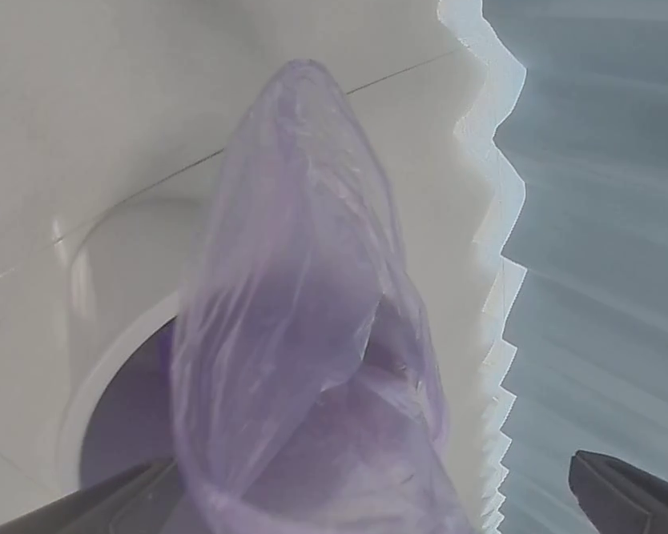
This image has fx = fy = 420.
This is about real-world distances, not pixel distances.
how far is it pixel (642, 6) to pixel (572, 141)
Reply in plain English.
0.210m or so.
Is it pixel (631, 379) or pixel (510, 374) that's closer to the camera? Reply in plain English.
Pixel (631, 379) is closer.
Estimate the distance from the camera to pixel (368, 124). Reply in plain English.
Around 0.486m.
